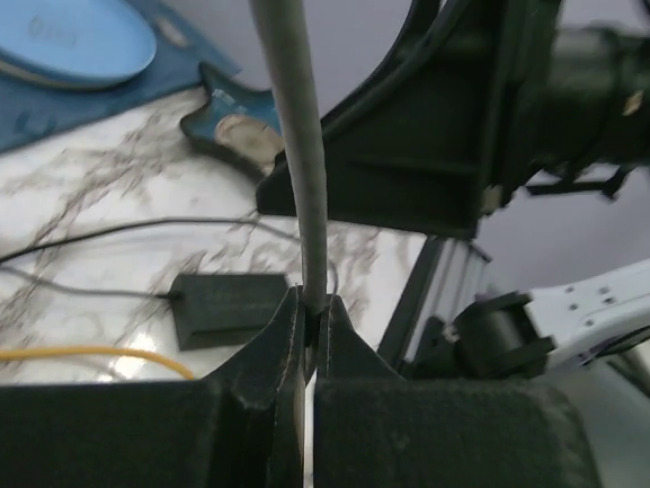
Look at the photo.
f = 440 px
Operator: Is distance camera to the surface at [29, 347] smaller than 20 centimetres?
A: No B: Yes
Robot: A
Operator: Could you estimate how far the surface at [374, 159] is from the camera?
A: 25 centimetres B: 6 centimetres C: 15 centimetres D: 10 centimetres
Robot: C
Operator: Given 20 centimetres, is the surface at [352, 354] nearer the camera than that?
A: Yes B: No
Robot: A
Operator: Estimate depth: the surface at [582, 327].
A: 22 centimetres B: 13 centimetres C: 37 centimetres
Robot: C
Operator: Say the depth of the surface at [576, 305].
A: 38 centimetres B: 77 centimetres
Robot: A
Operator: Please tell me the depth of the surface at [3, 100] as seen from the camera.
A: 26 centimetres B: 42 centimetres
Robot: B
